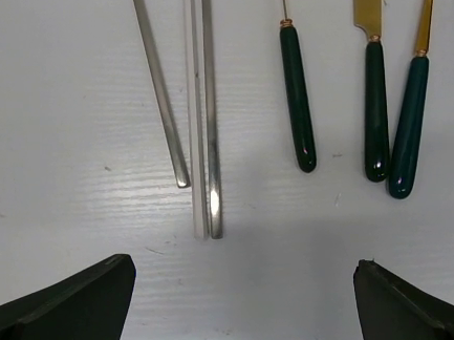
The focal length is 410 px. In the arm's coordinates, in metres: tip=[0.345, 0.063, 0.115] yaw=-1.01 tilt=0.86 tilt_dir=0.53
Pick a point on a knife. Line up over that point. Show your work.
Knife: at (373, 60)
Where the gripper would land: (243, 244)
Error right in the picture: about 0.076 m
Error up in the picture: about 0.109 m
Picture right, in the arm's axes = (cos(yaw), sin(yaw)) = (cos(-1.01), sin(-1.01)) = (0.532, -0.847)
Picture up, in the arm's axes = (-sin(yaw), cos(yaw)) = (0.847, 0.532)
Move = error right * picture right + error up * picture up = 0.076 * (0.532, -0.847) + 0.109 * (0.847, 0.532) = (0.133, -0.006) m
Target = tip + move = (0.345, 0.063) + (0.133, -0.006) = (0.478, 0.057) m
Length of the move = sqrt(0.133^2 + (-0.006)^2) = 0.133 m
Already lined up (within 0.02 m)? 0.133 >= 0.02, so no
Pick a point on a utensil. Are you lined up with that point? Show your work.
Utensil: at (408, 137)
Where the gripper would land: (243, 244)
Error right in the picture: about 0.097 m
Error up in the picture: about 0.064 m
Picture right, in the arm's axes = (cos(yaw), sin(yaw)) = (cos(-1.01), sin(-1.01)) = (0.532, -0.847)
Picture up, in the arm's axes = (-sin(yaw), cos(yaw)) = (0.847, 0.532)
Move = error right * picture right + error up * picture up = 0.097 * (0.532, -0.847) + 0.064 * (0.847, 0.532) = (0.106, -0.048) m
Target = tip + move = (0.345, 0.063) + (0.106, -0.048) = (0.451, 0.015) m
Length of the move = sqrt(0.106^2 + (-0.048)^2) = 0.116 m
Lined up (within 0.02 m)? 0.116 >= 0.02, so no
